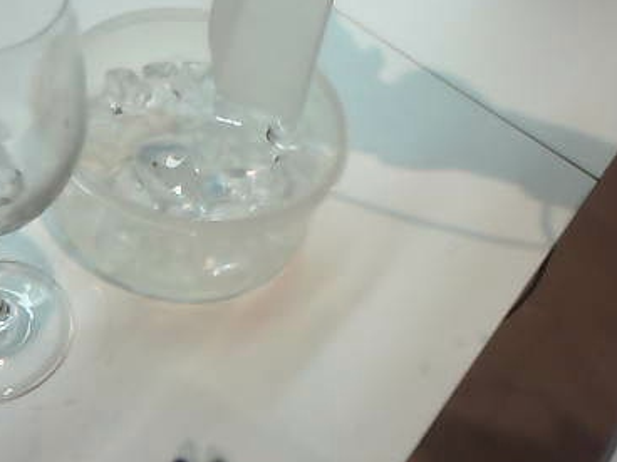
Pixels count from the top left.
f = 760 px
- Camera-wise, the spot at pixel column 549, row 44 or the spot at pixel column 386, row 272, which is closer?
- the spot at pixel column 386, row 272
- Let me know the depth of the spot at pixel column 247, row 456.
- It's about 355 mm away.
- camera to the spot at pixel column 46, row 377 longer than camera to the spot at pixel column 542, row 337? True or false?
- False
- What distance separates the spot at pixel column 534, row 434 from the camera?
- That's 1216 mm.
- From this vantage point, how far off is the spot at pixel column 477, row 156?
- Maybe 517 mm.
- How far from the spot at pixel column 549, row 44 is the spot at pixel column 247, row 456?
- Approximately 429 mm.
